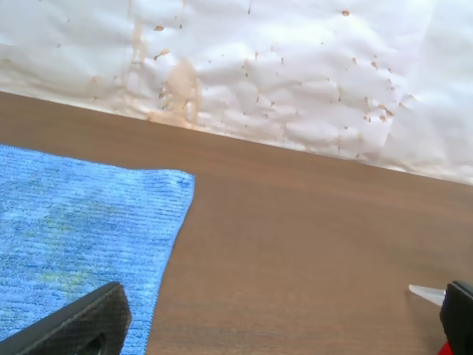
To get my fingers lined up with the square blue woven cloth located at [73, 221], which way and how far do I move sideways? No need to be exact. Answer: 23 centimeters to the left
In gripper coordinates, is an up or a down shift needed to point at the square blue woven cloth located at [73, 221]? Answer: Down
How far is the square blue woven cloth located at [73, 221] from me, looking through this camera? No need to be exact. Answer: Around 34 centimeters
